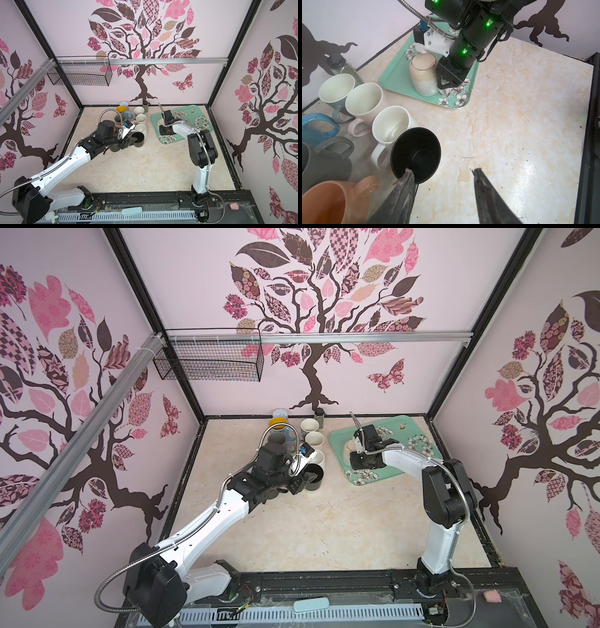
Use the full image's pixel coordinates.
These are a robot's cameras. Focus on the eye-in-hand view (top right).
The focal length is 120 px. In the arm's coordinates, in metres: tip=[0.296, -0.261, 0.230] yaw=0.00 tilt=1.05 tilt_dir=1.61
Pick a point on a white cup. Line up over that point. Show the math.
White cup: at (390, 124)
Going straight down, the gripper lands at: (446, 189)
Gap right in the picture ~ -0.142 m
Gap up in the picture ~ 0.136 m
Picture right, in the arm's axes = (cos(yaw), sin(yaw)) = (cos(0.00), sin(0.00)) = (1.000, 0.000)
Picture up, in the arm's axes = (-sin(yaw), cos(yaw)) = (0.000, 1.000)
Move = gap right * picture right + gap up * picture up = -0.142 * (1.000, 0.000) + 0.136 * (0.000, 1.000) = (-0.142, 0.136) m
Target = tip + move = (0.296, -0.261) + (-0.142, 0.136) = (0.154, -0.125) m
Length of the move = sqrt((-0.142)**2 + 0.136**2) = 0.197 m
Already lined up (within 0.02 m)? 0.197 >= 0.02, so no
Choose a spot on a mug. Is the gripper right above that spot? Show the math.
Mug: at (423, 77)
Going straight down, the gripper lands at: (446, 189)
Gap right in the picture ~ -0.054 m
Gap up in the picture ~ 0.231 m
Picture right, in the arm's axes = (cos(yaw), sin(yaw)) = (cos(0.00), sin(0.00)) = (1.000, 0.000)
Picture up, in the arm's axes = (-sin(yaw), cos(yaw)) = (0.000, 1.000)
Move = gap right * picture right + gap up * picture up = -0.054 * (1.000, 0.000) + 0.231 * (0.000, 1.000) = (-0.054, 0.231) m
Target = tip + move = (0.296, -0.261) + (-0.054, 0.231) = (0.242, -0.030) m
Length of the move = sqrt((-0.054)**2 + 0.231**2) = 0.237 m
Lined up (within 0.02 m)? 0.237 >= 0.02, so no
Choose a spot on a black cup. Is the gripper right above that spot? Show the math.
Black cup: at (415, 153)
Going straight down, the gripper lands at: (446, 189)
Gap right in the picture ~ -0.072 m
Gap up in the picture ~ 0.070 m
Picture right, in the arm's axes = (cos(yaw), sin(yaw)) = (cos(0.00), sin(0.00)) = (1.000, 0.000)
Picture up, in the arm's axes = (-sin(yaw), cos(yaw)) = (0.000, 1.000)
Move = gap right * picture right + gap up * picture up = -0.072 * (1.000, 0.000) + 0.070 * (0.000, 1.000) = (-0.072, 0.070) m
Target = tip + move = (0.296, -0.261) + (-0.072, 0.070) = (0.224, -0.191) m
Length of the move = sqrt((-0.072)**2 + 0.070**2) = 0.100 m
Lined up (within 0.02 m)? 0.100 >= 0.02, so no
